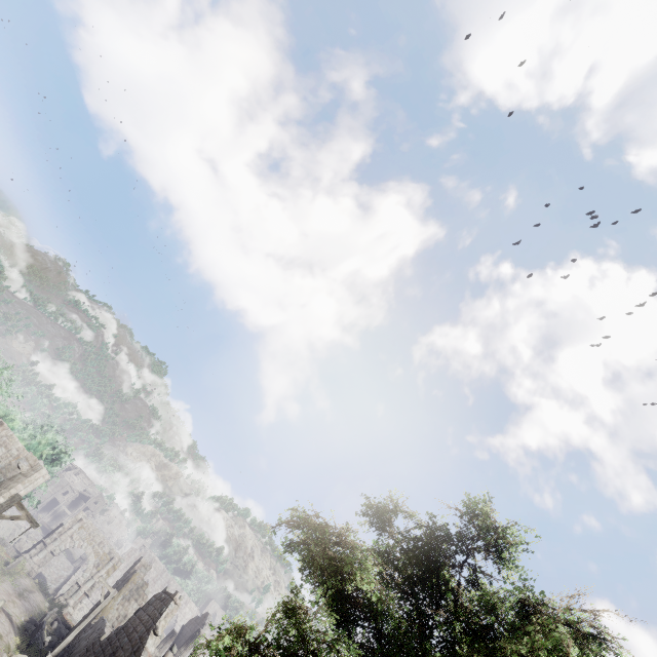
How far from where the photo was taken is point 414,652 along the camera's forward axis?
8109 millimetres

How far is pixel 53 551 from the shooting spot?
3469 cm

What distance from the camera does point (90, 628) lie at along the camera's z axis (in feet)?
82.4

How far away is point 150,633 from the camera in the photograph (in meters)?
17.9

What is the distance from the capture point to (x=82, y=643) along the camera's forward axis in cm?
2330

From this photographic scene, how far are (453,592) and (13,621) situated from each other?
28965 mm

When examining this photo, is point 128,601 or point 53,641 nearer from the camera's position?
point 53,641

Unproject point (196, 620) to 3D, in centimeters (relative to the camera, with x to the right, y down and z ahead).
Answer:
(-1468, 3251, 3656)

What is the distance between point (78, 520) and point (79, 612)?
27388mm

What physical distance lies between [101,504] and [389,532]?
275 ft

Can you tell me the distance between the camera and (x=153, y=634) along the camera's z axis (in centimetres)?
1802

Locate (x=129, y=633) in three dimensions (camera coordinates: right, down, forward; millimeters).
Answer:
(-11829, 18187, 19562)

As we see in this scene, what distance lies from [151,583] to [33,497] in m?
46.6

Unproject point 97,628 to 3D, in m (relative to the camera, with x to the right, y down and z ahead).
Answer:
(-16.74, 21.71, 23.75)

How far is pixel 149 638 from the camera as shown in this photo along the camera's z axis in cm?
1769

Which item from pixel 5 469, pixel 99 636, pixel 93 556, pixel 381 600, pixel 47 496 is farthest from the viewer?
pixel 47 496

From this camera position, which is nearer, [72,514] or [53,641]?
[53,641]

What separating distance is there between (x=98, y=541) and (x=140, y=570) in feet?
34.1

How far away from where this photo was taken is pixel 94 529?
37312 mm

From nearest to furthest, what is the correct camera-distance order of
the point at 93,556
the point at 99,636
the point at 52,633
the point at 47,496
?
the point at 99,636 < the point at 52,633 < the point at 93,556 < the point at 47,496

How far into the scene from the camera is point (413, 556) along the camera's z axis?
1048cm

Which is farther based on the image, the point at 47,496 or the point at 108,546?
the point at 47,496

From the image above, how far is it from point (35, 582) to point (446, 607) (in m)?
44.5
